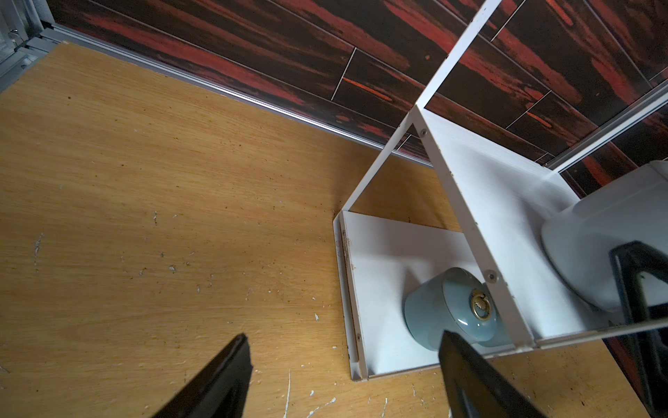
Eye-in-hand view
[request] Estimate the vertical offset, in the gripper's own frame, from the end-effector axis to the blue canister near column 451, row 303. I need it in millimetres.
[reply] 96 mm down.
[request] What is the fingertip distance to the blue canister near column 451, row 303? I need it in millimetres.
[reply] About 182 mm.
